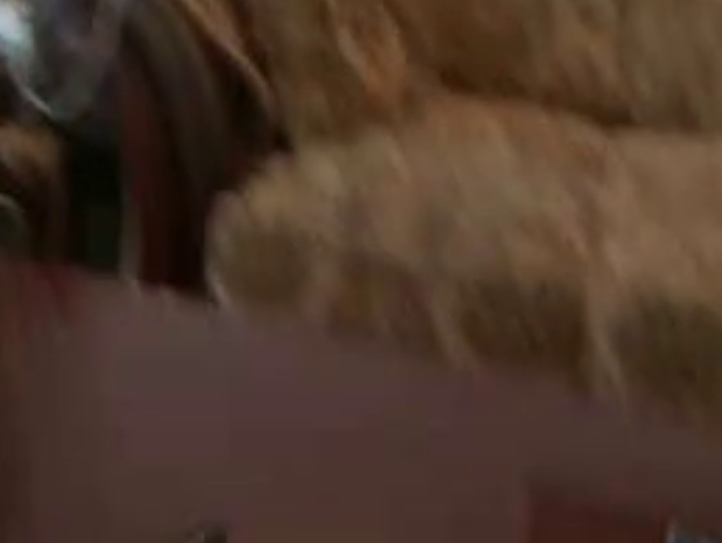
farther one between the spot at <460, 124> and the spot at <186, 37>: the spot at <460, 124>
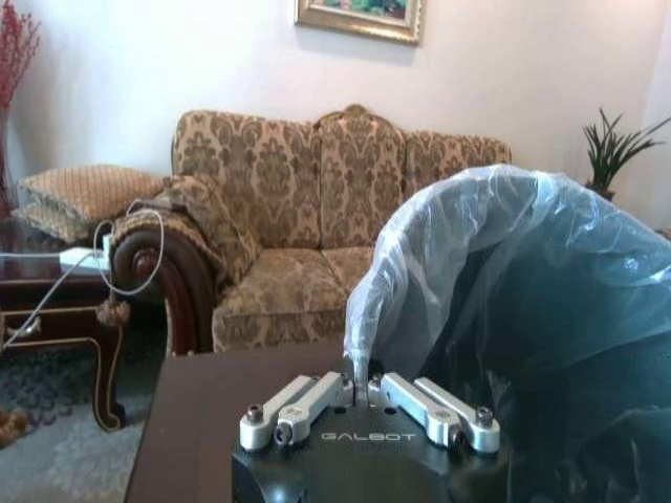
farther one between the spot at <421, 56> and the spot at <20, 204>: the spot at <421, 56>
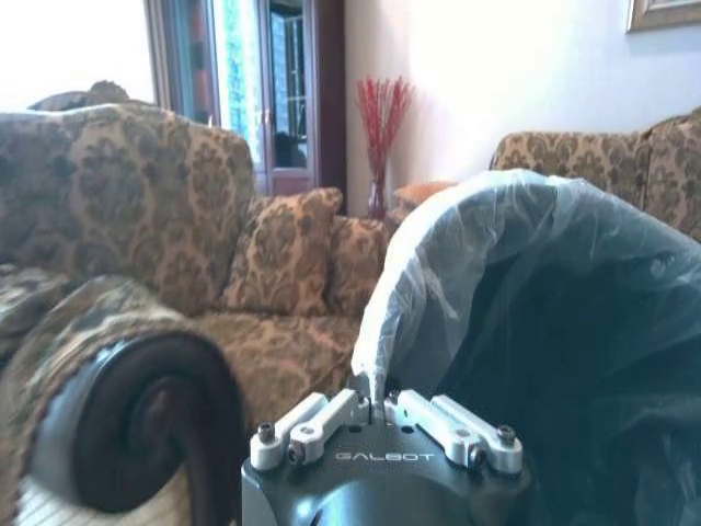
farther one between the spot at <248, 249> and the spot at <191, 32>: the spot at <191, 32>
